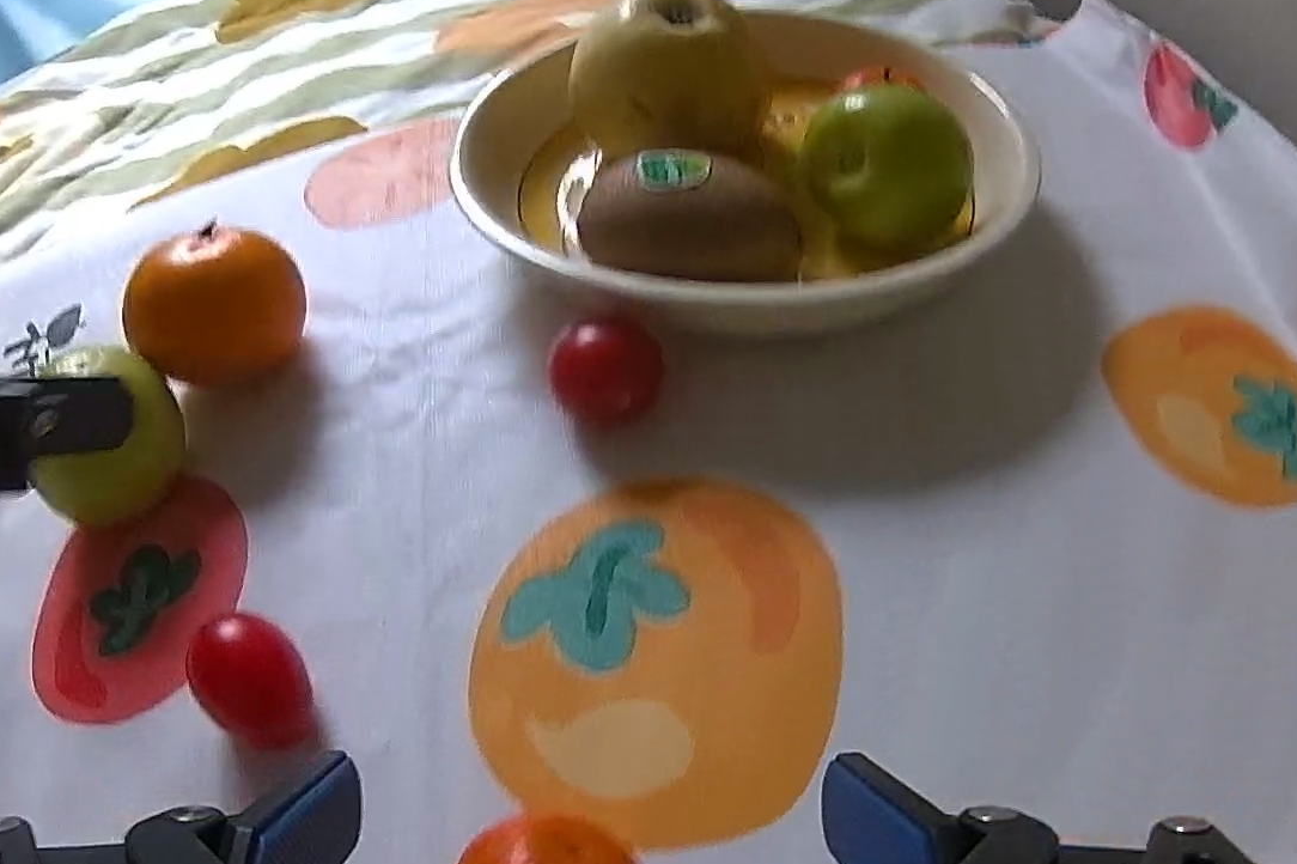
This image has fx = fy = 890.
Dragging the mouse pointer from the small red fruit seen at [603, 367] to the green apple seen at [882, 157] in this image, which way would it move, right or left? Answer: right
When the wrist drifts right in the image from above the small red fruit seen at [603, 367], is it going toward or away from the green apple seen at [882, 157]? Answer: toward
